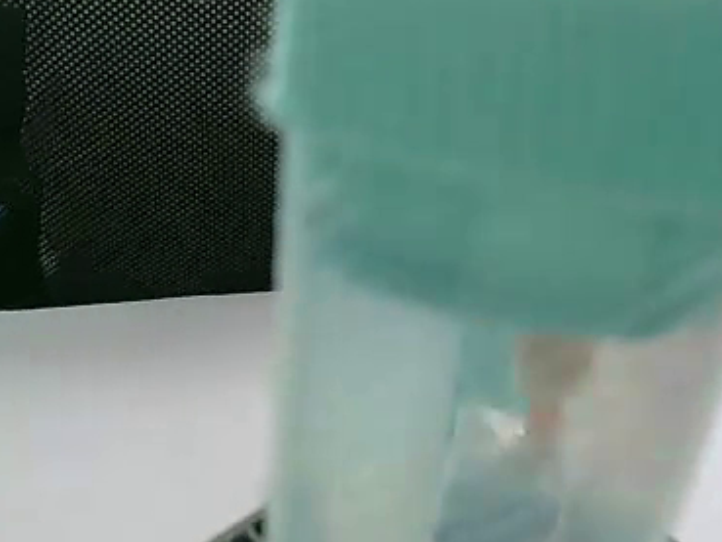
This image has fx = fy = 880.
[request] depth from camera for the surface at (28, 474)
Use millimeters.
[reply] about 346 mm
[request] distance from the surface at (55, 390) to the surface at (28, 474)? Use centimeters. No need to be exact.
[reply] about 6 cm
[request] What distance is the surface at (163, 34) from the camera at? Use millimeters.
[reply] about 539 mm
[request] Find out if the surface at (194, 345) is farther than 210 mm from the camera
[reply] yes
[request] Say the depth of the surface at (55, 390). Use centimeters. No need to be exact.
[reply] about 40 cm
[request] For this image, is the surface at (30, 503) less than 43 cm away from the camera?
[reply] yes
